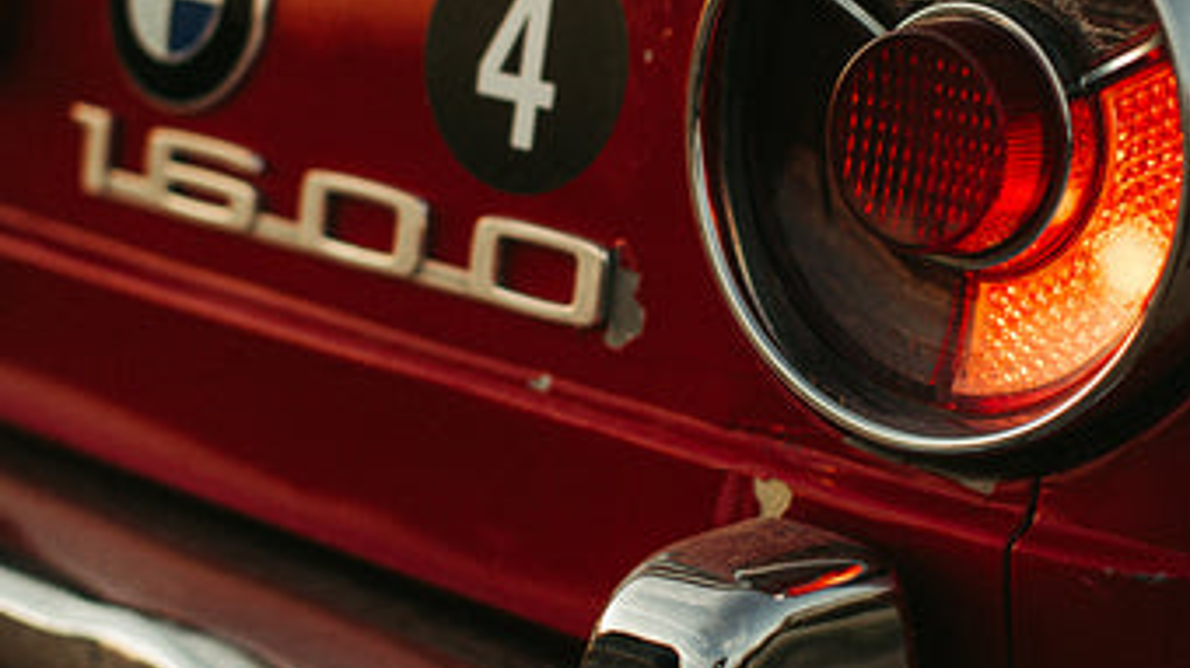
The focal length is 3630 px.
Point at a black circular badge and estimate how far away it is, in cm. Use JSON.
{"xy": [526, 57], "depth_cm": 98.6}
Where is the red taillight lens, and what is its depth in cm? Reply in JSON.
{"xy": [981, 138], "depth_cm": 87.8}
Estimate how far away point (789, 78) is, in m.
0.928
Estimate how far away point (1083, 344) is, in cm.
89.2
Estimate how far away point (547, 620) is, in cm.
100.4
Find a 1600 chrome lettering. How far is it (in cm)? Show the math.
Pixel: (323, 208)
Endpoints: (85, 152), (610, 292)
Apparent span = sqrt((610 - 85)^2 + (292 - 152)^2) = 543 px
Real span: about 15.5 cm
Distance from the camera = focal length * real span / apparent span = 3630 * 15.5 / 543 = 103.6 cm
